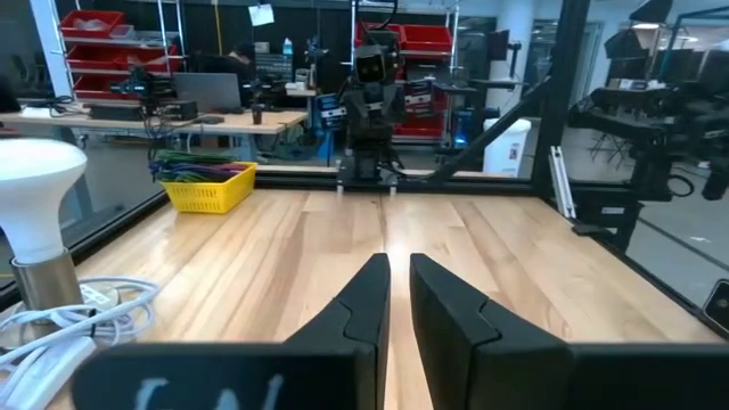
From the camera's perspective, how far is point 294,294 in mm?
415

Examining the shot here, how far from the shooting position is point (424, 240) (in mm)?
557

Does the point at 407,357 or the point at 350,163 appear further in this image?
the point at 350,163

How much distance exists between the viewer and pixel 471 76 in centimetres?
414.9

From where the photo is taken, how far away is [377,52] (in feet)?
1.822

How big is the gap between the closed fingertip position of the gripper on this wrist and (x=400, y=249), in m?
0.420

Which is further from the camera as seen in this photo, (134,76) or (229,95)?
(229,95)

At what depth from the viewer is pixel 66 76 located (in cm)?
430.6

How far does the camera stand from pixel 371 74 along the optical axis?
1.870ft

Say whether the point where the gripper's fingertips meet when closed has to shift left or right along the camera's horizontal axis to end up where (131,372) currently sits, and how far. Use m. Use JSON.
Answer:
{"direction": "left", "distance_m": 0.033}

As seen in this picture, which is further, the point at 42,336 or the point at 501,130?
the point at 501,130

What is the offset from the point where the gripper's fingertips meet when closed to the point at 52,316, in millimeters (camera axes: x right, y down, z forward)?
(-270, 70, 192)

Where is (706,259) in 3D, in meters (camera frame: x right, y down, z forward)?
(2.040, 0.306, 2.193)

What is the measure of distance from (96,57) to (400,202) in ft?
16.628

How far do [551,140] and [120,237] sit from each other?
770 mm

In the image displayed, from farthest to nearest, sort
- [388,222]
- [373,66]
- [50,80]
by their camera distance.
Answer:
[50,80], [388,222], [373,66]

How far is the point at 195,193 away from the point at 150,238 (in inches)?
4.07

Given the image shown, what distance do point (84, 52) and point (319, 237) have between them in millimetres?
5202

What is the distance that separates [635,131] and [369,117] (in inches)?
23.39

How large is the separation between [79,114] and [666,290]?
251.2 cm

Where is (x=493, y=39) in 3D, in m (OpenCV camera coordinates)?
(1.344, -1.801, 3.903)

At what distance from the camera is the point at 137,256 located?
0.482 m

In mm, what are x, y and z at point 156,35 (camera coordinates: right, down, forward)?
(-2514, -2056, 4349)

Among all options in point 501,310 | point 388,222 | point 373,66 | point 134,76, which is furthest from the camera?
point 134,76

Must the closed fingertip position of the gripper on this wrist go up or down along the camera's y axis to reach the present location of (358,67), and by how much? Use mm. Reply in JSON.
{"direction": "up", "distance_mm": 235}

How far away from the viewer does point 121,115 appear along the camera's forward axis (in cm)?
189.6

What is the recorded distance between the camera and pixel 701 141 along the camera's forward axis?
28.34 inches
